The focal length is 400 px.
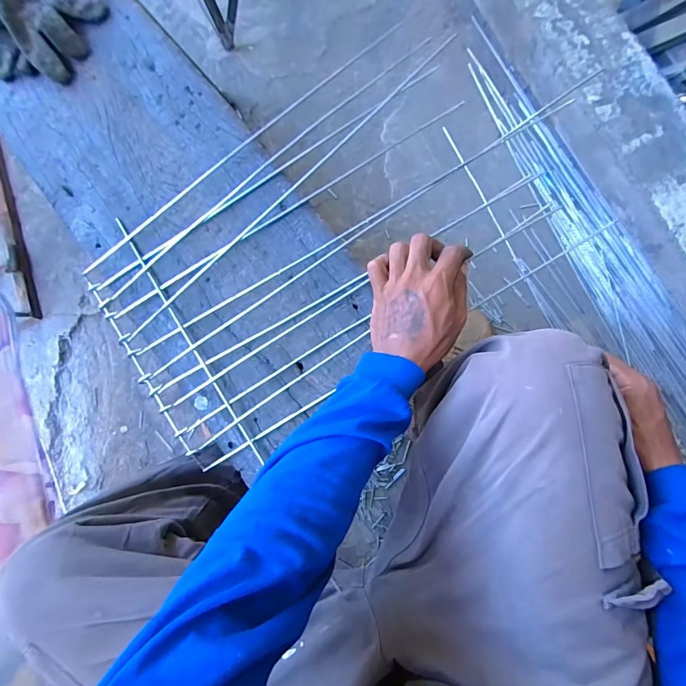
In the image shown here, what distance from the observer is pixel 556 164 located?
83.9cm

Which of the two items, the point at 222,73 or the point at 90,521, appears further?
the point at 222,73

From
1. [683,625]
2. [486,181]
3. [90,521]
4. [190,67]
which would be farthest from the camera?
[486,181]

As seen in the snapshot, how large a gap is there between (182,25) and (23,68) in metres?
0.667

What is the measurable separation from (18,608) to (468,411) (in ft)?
1.401

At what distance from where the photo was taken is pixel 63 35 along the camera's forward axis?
0.534 meters

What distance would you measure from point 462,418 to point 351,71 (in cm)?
90.7

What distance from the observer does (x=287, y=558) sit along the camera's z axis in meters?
0.256

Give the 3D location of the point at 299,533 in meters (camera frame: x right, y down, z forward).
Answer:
(-0.029, 0.132, 0.267)

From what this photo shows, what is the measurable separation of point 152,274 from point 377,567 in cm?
41.2

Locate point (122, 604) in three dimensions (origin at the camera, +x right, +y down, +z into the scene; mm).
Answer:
(-195, 234, 347)

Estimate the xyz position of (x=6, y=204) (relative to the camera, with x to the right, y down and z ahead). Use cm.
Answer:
(-82.7, -33.5, 103.7)

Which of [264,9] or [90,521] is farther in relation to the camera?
[264,9]

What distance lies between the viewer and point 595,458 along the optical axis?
0.287 m

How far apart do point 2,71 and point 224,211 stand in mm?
373

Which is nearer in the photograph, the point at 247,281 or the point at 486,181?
the point at 247,281

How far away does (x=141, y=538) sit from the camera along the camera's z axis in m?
0.407

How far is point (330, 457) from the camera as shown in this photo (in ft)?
0.988

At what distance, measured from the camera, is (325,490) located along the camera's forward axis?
29.0 centimetres

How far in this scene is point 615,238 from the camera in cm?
78.6

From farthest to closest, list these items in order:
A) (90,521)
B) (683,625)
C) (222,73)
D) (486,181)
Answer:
1. (222,73)
2. (486,181)
3. (90,521)
4. (683,625)

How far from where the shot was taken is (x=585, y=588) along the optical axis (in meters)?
0.282

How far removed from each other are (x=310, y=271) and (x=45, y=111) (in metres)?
0.419
